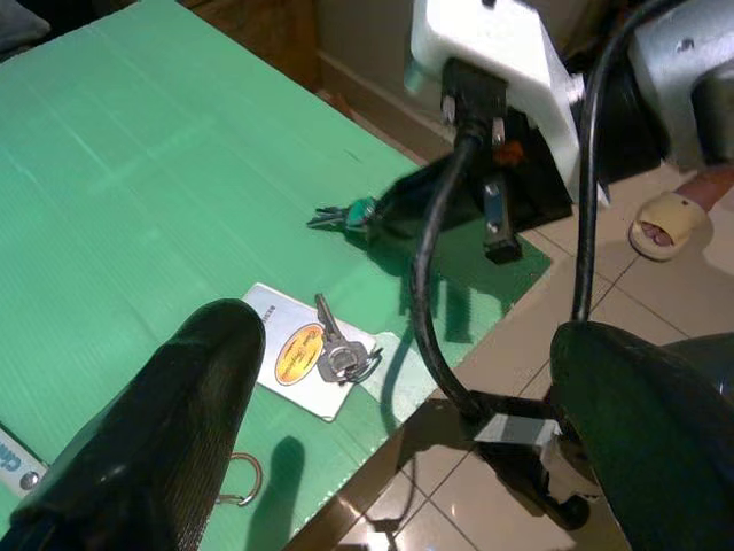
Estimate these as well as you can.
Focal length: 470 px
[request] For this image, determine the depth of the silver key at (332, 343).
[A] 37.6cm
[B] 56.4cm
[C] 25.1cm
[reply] C
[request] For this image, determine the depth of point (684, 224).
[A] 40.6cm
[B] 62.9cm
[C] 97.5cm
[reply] C
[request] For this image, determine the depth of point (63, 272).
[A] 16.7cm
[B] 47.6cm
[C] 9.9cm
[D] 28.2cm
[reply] D
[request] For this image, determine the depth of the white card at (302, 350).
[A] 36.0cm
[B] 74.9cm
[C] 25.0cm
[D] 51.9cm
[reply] C
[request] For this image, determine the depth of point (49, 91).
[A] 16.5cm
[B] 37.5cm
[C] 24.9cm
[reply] B
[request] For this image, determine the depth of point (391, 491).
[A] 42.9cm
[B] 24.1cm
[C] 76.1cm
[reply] C
